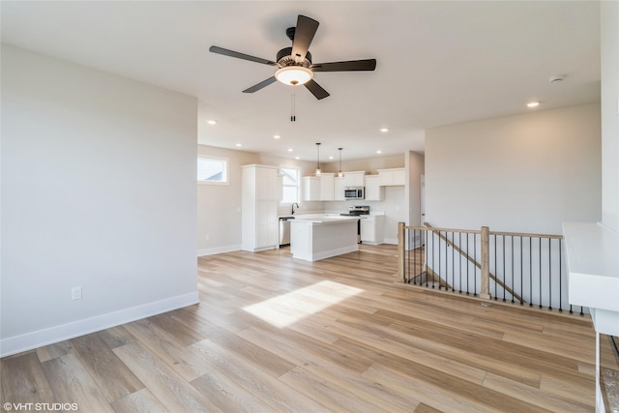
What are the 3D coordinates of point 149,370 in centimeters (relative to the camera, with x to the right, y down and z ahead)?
(-127, 130, 228)

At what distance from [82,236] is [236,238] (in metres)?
4.84

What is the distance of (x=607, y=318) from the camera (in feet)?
2.27

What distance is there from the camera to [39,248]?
2.63 meters

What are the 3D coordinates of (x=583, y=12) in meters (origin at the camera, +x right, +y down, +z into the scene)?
(1.97, -1.40, 2.07)

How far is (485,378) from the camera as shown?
2.15 meters

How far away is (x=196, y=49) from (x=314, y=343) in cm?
290

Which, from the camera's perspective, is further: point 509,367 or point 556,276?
point 556,276

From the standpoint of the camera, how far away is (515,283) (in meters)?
4.55

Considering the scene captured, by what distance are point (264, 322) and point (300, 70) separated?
253cm

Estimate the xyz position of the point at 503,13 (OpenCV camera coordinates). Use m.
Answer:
(1.40, -1.40, 2.08)

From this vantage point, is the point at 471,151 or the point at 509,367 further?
the point at 471,151

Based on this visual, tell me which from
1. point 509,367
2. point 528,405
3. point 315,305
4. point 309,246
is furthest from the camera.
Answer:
point 309,246

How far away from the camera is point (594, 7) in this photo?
2.01 meters

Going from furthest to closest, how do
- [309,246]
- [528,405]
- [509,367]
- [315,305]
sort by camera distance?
[309,246] > [315,305] > [509,367] > [528,405]

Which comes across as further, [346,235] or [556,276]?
[346,235]

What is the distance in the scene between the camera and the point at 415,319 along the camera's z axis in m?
3.22

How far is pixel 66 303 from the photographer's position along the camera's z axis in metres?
2.78

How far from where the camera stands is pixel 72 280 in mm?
2807

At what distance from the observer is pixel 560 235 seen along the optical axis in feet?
12.5

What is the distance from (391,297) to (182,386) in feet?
9.07

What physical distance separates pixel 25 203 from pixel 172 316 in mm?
1775

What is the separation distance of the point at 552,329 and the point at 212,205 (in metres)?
6.53
